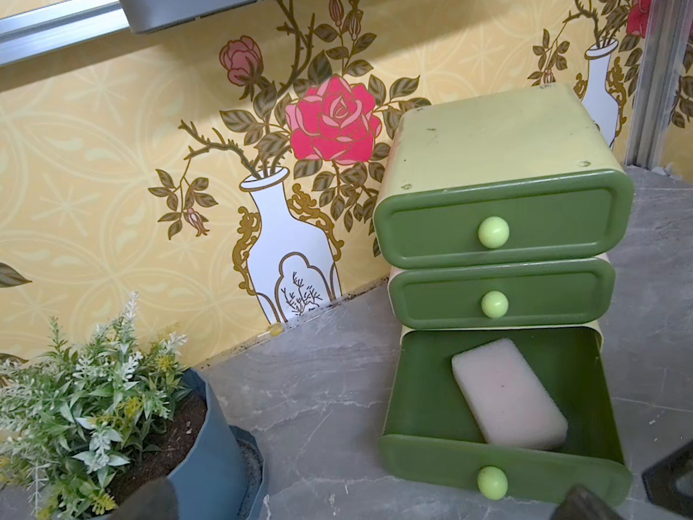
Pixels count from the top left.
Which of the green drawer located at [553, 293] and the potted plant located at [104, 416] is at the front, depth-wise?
the potted plant

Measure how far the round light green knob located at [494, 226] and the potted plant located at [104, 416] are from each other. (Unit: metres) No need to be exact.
about 0.32 m

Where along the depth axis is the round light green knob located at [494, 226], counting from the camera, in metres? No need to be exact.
about 0.32 m

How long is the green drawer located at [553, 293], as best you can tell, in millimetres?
about 190 mm

